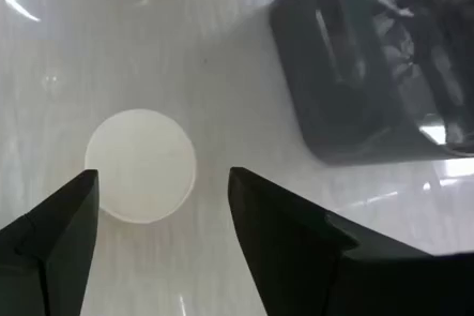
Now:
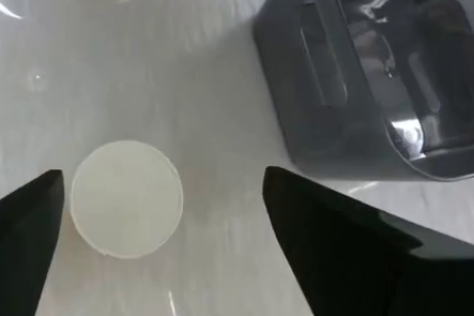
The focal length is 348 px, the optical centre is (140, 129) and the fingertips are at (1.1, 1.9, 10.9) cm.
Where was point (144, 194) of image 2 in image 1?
[159, 160]
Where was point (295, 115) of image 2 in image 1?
[312, 99]
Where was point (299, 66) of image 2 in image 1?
[316, 49]
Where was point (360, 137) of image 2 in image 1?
[380, 116]
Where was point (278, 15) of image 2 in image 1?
out of view
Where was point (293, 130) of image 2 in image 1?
[310, 114]
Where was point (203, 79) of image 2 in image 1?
[219, 66]
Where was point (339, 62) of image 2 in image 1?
[358, 44]
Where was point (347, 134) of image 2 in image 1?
[368, 113]
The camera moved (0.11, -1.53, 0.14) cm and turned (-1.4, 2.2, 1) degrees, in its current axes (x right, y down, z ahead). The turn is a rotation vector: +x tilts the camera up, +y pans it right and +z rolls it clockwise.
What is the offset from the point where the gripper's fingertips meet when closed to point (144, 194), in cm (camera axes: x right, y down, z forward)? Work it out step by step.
Same point in image 1: (159, 160)
Lens distortion: small
Corrected for the turn = (159, 160) rotated by (1.4, -2.2, -1) degrees = (146, 151)
Disparity in y = 151 − 194 = -43 px
Pixels from centre = 151 − 129 = 22 px
Depth = (focal length × move down − pixels from centre × move ahead) / disparity = (348 × (-1.53) − 22 × 0.14) / (-43) = (-532.44 − 3.08) / (-43) = -535.52 / (-43) = 12.5 cm
Right of the camera = (x − centre x) × depth / focal length = (144 − 140) × 12.5 / 348 = 0.1 cm
Down from the camera = (y − centre y) × depth / focal length = (194 − 129) × 12.5 / 348 = 2.3 cm
Offset = (right, down, depth) − fingertips = (0.1, 2.3, 12.5) − (1.1, 1.9, 10.9) = (-1.0, 0.4, 1.6) cm
Between the fingers? maybe
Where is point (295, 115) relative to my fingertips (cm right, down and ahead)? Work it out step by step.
Same point in image 1: (312, 99)
Lens distortion: small
Corrected for the turn = (312, 99) rotated by (1.4, -2.2, -1) degrees = (295, 88)
Disparity in y = 88 − 115 = -27 px
Pixels from centre = 88 − 129 = -41 px
Depth = (focal length × move down − pixels from centre × move ahead) / disparity = (348 × (-1.53) − (-41) × 0.14) / (-27) = (-532.44 − (-5.74)) / (-27) = -526.7 / (-27) = 19.5 cm
Right of the camera = (x − centre x) × depth / focal length = (295 − 140) × 19.5 / 348 = 8.7 cm
Down from the camera = (y − centre y) × depth / focal length = (115 − 129) × 19.5 / 348 = -0.8 cm
Offset = (right, down, depth) − fingertips = (8.7, -0.8, 19.5) − (1.1, 1.9, 10.9) = (7.6, -2.7, 8.6) cm
Between the fingers? no
